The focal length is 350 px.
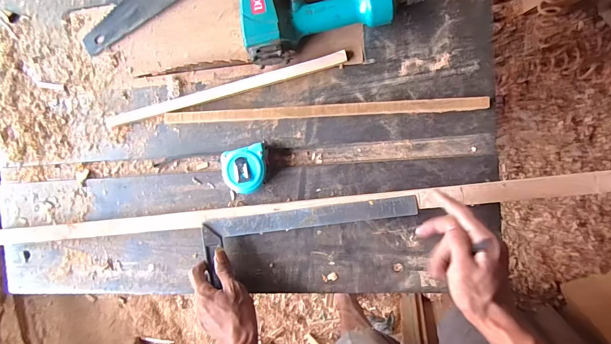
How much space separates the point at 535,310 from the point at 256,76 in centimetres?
110.3

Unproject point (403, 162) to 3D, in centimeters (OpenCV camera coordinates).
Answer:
(13.5, -1.3, 48.3)

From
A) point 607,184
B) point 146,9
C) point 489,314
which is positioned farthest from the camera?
point 146,9

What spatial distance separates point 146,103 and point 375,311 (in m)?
1.015

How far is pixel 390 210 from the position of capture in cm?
47.5

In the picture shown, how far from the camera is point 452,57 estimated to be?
466 millimetres

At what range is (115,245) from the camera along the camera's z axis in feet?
1.839

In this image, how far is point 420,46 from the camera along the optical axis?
18.59 inches

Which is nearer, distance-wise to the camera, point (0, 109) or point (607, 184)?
point (607, 184)

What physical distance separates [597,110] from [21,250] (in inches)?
57.85

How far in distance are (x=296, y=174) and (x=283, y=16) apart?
8.34 inches

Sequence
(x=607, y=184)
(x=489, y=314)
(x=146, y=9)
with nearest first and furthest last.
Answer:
1. (x=489, y=314)
2. (x=607, y=184)
3. (x=146, y=9)

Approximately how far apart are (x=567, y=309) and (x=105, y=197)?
124.4cm

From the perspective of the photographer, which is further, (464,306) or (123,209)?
(123,209)

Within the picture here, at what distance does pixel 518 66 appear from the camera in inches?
39.84

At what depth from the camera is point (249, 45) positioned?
0.448 m

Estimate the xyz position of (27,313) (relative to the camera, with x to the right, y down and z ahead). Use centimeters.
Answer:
(-121.7, 62.0, 153.4)

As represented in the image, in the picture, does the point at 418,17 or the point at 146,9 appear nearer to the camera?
the point at 418,17

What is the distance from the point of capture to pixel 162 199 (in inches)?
21.33

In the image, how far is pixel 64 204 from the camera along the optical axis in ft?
1.872

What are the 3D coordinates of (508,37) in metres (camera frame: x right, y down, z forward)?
(0.630, -0.415, 1.087)

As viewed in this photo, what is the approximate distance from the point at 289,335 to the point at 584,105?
3.969ft

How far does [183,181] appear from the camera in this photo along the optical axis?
1.759 feet
